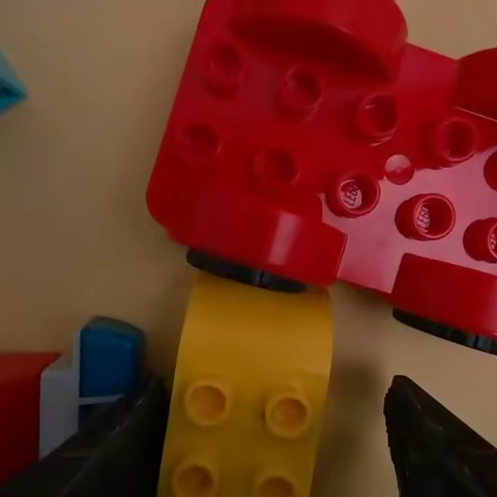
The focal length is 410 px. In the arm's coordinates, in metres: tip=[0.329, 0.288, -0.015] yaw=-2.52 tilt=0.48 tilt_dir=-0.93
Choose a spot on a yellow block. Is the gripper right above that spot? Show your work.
Yellow block: at (242, 399)
Going straight down, the gripper lands at: (273, 399)
Gap right in the image: about -0.006 m
Gap up in the image: about 0.005 m
Image right, in the arm's axes = (cos(yaw), sin(yaw)) = (cos(-2.52), sin(-2.52)) = (-0.813, -0.582)
Image up, in the arm's axes = (-sin(yaw), cos(yaw)) = (0.582, -0.813)
Move = gap right * image right + gap up * image up = -0.006 * (-0.813, -0.582) + 0.005 * (0.582, -0.813) = (0.008, -0.001) m
Target = tip + move = (0.329, 0.288) + (0.008, -0.001) = (0.337, 0.287) m
Length of the move = sqrt(0.008^2 + (-0.001)^2) = 0.008 m
Lined up (within 0.02 m)? 0.008 < 0.02, so yes
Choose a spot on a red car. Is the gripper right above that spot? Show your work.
Red car: at (398, 170)
Going straight down, the gripper lands at: (273, 399)
Gap right in the image: about 0.026 m
Gap up in the image: about 0.050 m
Image right, in the arm's axes = (cos(yaw), sin(yaw)) = (cos(-2.52), sin(-2.52)) = (-0.813, -0.582)
Image up, in the arm's axes = (-sin(yaw), cos(yaw)) = (0.582, -0.813)
Move = gap right * image right + gap up * image up = 0.026 * (-0.813, -0.582) + 0.050 * (0.582, -0.813) = (0.008, -0.056) m
Target = tip + move = (0.329, 0.288) + (0.008, -0.056) = (0.337, 0.232) m
Length of the move = sqrt(0.008^2 + (-0.056)^2) = 0.057 m
Lined up (within 0.02 m)? 0.057 >= 0.02, so no
